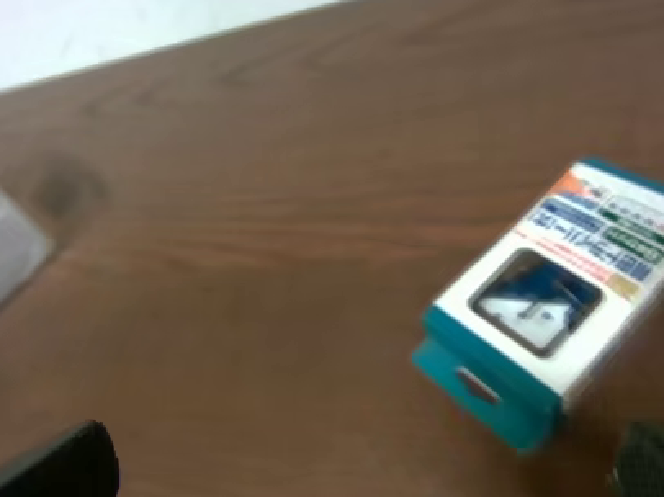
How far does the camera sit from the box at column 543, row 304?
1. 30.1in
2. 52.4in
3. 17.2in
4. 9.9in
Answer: 4.
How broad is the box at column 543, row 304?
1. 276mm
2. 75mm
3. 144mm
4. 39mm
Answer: 2.
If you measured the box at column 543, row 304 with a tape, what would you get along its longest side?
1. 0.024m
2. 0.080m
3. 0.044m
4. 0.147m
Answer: 4.
